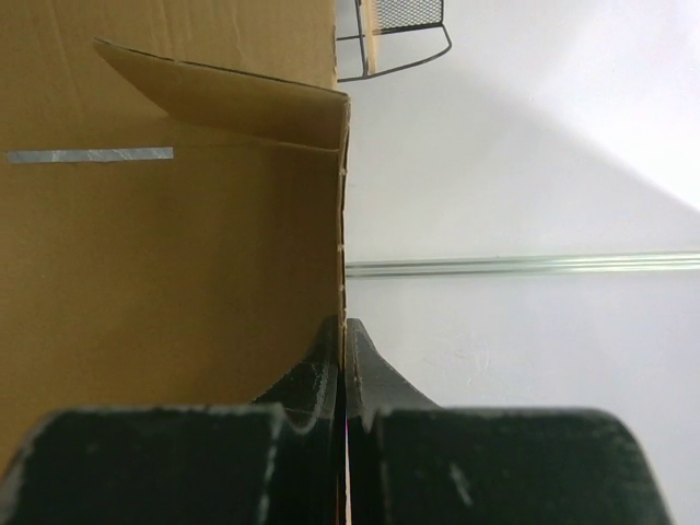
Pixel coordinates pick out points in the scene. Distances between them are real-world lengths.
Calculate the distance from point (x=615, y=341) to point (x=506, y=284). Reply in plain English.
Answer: The direct distance between point (x=615, y=341) and point (x=506, y=284) works out to 214 millimeters.
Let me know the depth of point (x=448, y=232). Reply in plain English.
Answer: The distance from the camera to point (x=448, y=232) is 868 millimeters.
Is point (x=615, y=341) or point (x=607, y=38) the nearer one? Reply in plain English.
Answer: When point (x=615, y=341) and point (x=607, y=38) are compared by distance to the camera, the closer is point (x=607, y=38).
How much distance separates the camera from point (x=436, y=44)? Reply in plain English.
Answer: In camera coordinates, point (x=436, y=44) has a depth of 627 millimeters.
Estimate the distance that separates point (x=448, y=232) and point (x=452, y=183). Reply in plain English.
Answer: Going straight from point (x=448, y=232) to point (x=452, y=183) covers 118 millimeters.
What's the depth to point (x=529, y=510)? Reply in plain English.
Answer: From the viewpoint of this photo, point (x=529, y=510) is 29 millimeters away.
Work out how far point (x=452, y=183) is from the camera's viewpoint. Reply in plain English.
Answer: The camera sees point (x=452, y=183) at a depth of 787 millimeters.
